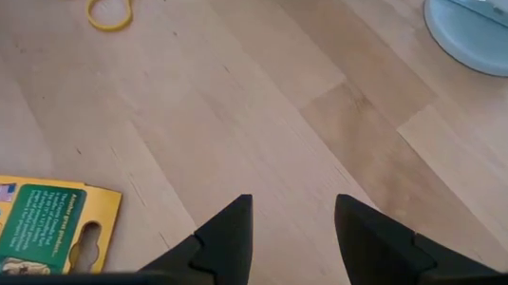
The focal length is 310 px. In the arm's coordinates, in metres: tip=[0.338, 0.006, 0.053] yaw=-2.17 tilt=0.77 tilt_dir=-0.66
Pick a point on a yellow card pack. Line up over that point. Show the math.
Yellow card pack: at (37, 223)
Where the gripper would land: (280, 238)
Gap right in the image ~ -0.125 m
Gap up in the image ~ 0.003 m
Image right, in the arm's axes = (cos(yaw), sin(yaw)) = (cos(-2.17), sin(-2.17)) = (-0.564, -0.826)
Image up, in the arm's axes = (-sin(yaw), cos(yaw)) = (0.826, -0.564)
Move = gap right * image right + gap up * image up = -0.125 * (-0.564, -0.826) + 0.003 * (0.826, -0.564) = (0.073, 0.102) m
Target = tip + move = (0.338, 0.006) + (0.073, 0.102) = (0.411, 0.108) m
Distance to move = sqrt(0.073**2 + 0.102**2) = 0.125 m
Lined up before moving (within 0.02 m)? 0.125 >= 0.02, so no
